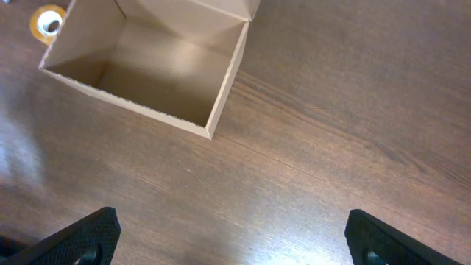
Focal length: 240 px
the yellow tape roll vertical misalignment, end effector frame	Up: 80 millimetres.
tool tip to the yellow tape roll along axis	308 millimetres.
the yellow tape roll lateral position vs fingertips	Left: 272 millimetres.
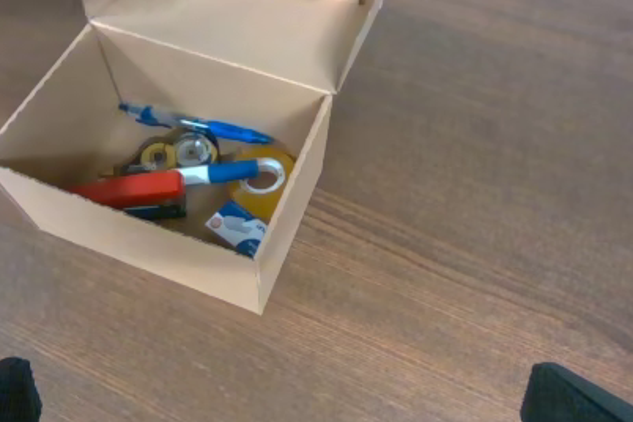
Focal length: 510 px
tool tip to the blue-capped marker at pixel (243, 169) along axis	300 millimetres.
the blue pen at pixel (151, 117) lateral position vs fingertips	Left: 115 millimetres.
